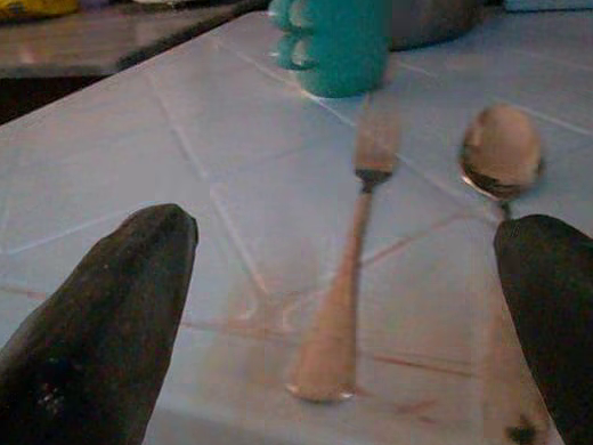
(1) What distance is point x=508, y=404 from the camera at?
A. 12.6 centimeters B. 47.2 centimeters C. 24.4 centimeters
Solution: A.
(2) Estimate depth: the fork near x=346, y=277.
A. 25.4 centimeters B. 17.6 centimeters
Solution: B.
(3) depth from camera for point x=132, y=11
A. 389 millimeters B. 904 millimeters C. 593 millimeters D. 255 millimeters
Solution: B.
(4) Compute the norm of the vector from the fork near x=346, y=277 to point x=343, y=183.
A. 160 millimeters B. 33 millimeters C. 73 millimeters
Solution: C.
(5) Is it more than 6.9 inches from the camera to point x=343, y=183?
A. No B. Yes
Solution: B.
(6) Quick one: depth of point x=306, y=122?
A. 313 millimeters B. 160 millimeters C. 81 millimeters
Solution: A.
